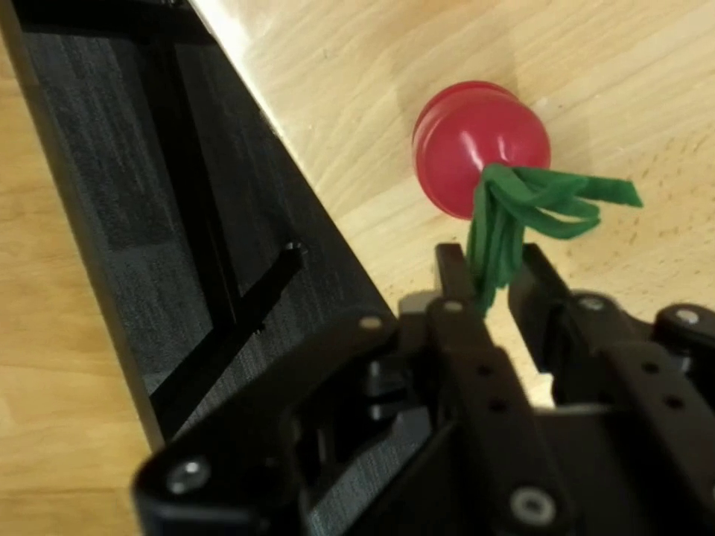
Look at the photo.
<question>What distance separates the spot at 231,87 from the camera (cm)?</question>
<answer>102.1</answer>
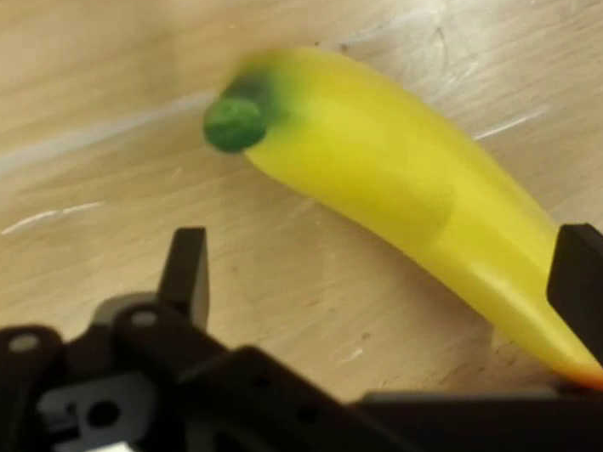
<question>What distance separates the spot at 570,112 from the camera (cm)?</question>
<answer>21.2</answer>
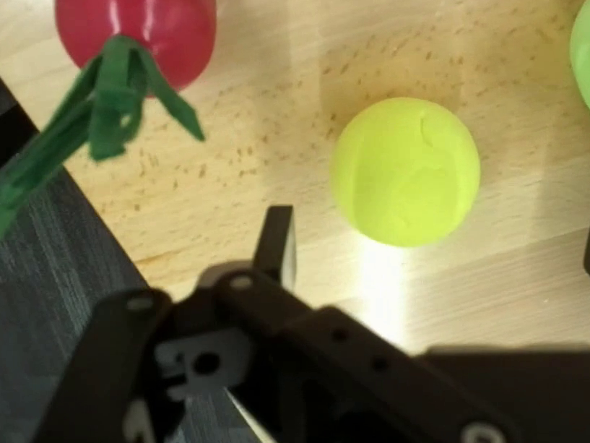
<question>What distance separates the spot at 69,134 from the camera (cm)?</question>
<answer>14.0</answer>
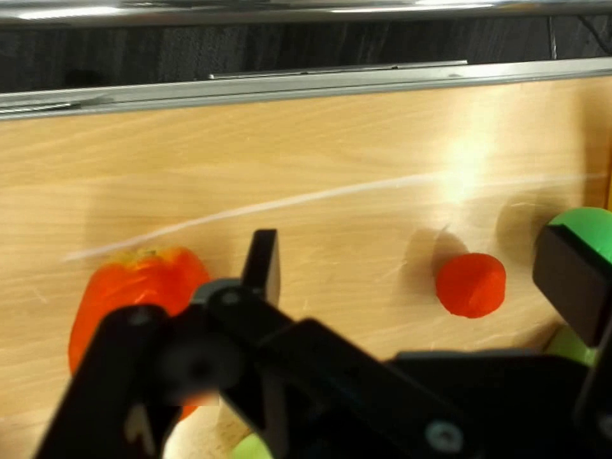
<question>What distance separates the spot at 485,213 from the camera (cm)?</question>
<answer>29.9</answer>
